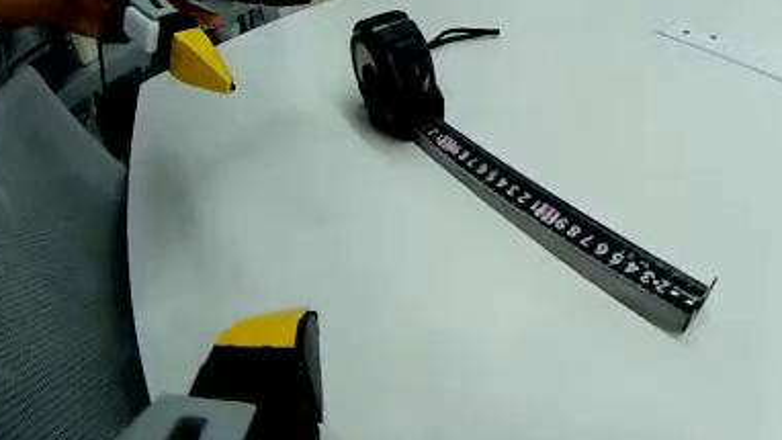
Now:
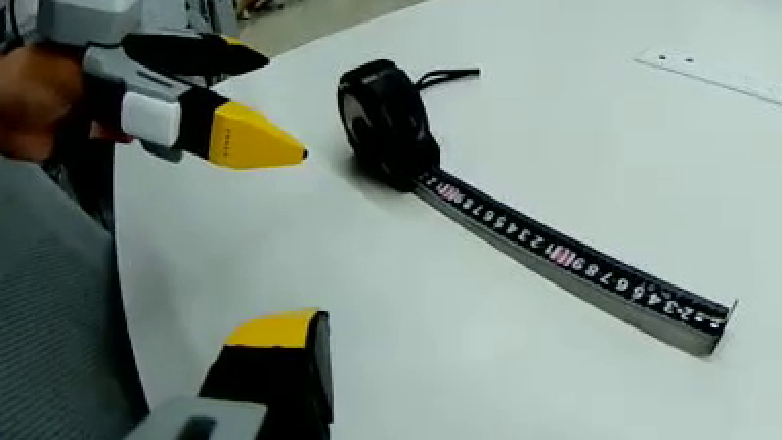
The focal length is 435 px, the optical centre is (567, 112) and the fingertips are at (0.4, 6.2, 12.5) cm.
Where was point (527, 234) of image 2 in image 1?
[515, 189]
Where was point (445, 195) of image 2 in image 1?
[443, 146]
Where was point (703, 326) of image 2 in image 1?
[677, 301]
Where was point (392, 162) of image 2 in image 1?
[395, 111]
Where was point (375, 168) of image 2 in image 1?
[380, 116]
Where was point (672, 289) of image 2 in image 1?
[651, 259]
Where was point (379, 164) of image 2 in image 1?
[383, 112]
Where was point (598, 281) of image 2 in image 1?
[578, 243]
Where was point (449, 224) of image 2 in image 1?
[445, 175]
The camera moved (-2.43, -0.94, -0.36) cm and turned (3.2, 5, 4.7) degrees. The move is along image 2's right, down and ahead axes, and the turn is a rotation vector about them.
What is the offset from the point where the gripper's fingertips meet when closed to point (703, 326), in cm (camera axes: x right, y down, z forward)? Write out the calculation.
Match in image 1: (677, 301)
Lens distortion: too large to triangulate
Depth ≈ 19.4 cm
Right of the camera ≈ 6.9 cm
Down from the camera ≈ 10.9 cm
Offset = (right, down, depth) − fingertips = (6.9, 10.9, 19.4) − (0.4, 6.2, 12.5) = (6.5, 4.7, 6.9) cm
If I closed now, would that point be between the fingertips? no
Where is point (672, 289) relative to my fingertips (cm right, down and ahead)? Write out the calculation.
Match in image 1: (651, 259)
Lens distortion: noticeable, but triangulation still works here
With the camera's turn undone = (651, 259) rotated by (-3.2, -5, -4.7) degrees = (626, 278)
Disparity in x = 626 − 672 = -46 px
Pixels from centre = 626 − 567 = 59 px
Depth = (focal length × move right − pixels from centre × move ahead) ÷ disparity = (435 × (-2.43) − 59 × (-0.36)) ÷ (-46) = (-1057.05 − (-21.24)) ÷ (-46) = -1035.81 ÷ (-46) = 22.5 cm
Right of the camera ≈ 5.9 cm
Down from the camera ≈ 10.0 cm
Offset = (right, down, depth) − fingertips = (5.9, 10.0, 22.5) − (0.4, 6.2, 12.5) = (5.5, 3.8, 10.0) cm
If I closed now, would that point be between the fingertips? no
